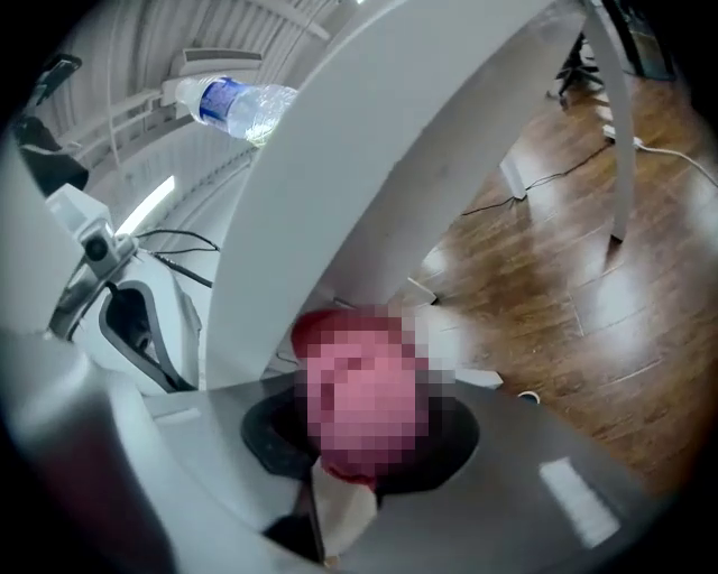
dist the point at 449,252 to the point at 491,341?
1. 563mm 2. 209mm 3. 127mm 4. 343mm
1
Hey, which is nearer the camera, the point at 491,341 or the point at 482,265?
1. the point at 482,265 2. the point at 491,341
2
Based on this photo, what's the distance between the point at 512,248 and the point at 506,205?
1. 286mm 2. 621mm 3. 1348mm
1
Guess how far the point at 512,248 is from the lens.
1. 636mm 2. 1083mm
1
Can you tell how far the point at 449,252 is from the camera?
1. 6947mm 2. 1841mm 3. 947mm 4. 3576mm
3
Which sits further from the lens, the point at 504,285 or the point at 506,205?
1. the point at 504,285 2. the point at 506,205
2
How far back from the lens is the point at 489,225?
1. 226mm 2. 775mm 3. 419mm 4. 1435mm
2
